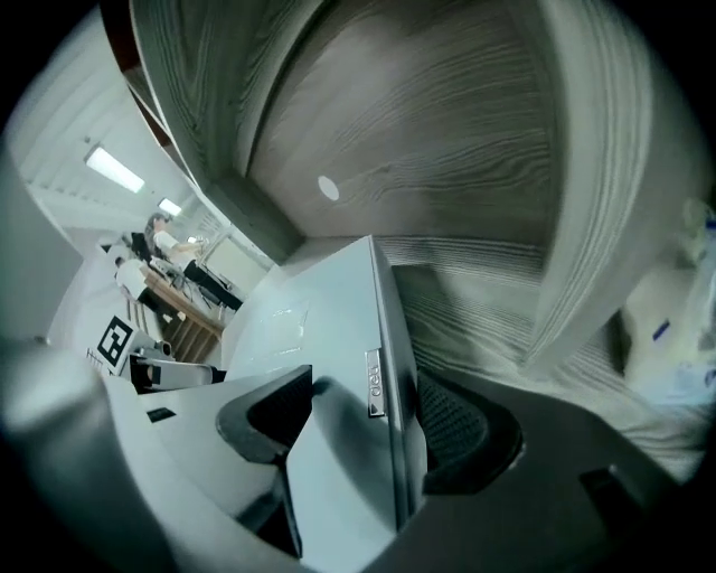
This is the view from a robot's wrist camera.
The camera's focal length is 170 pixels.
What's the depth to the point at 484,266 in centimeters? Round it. Approx. 15 cm.
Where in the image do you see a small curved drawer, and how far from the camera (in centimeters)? No small curved drawer in view.
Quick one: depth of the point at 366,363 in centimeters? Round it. Approx. 9 cm.
